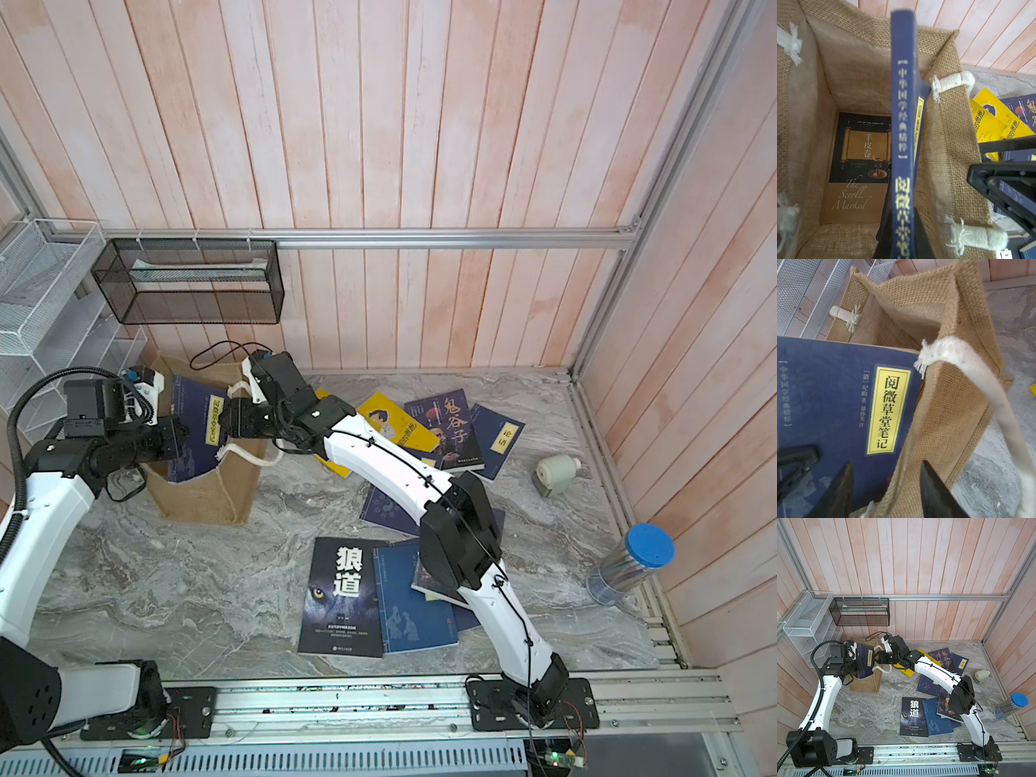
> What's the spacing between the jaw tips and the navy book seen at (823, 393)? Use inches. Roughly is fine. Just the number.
3
